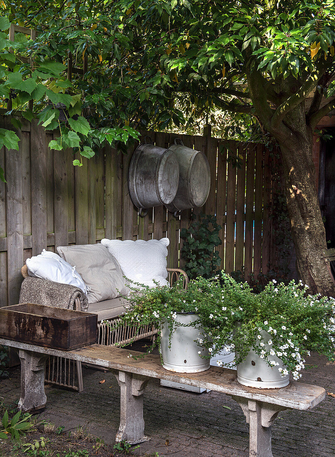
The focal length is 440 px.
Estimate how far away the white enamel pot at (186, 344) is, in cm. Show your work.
Edge pixels: (185, 313), (185, 372)
Actual span ~ 28.1 cm
Span in the image = 372 - 313 = 59 px
Distance from the camera = focal length * actual span / span in the image = 440 * 28.1 / 59 = 209.6 cm
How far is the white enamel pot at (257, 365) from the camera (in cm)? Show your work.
Edge pixels: (262, 330), (262, 388)
Actual span ~ 25.2 cm
Span in the image = 388 - 330 = 58 px
Distance from the camera = focal length * actual span / span in the image = 440 * 25.2 / 58 = 191.2 cm
